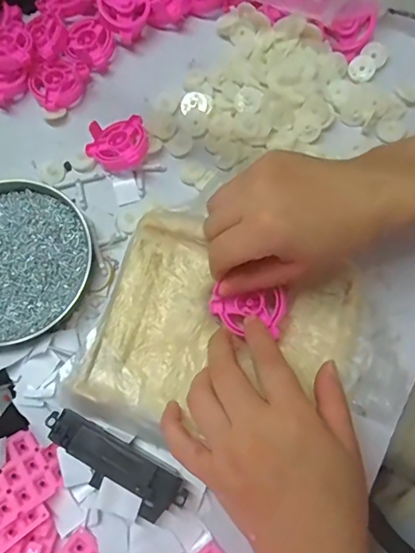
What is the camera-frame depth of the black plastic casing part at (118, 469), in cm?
32.1
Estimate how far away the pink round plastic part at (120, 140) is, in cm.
39.8
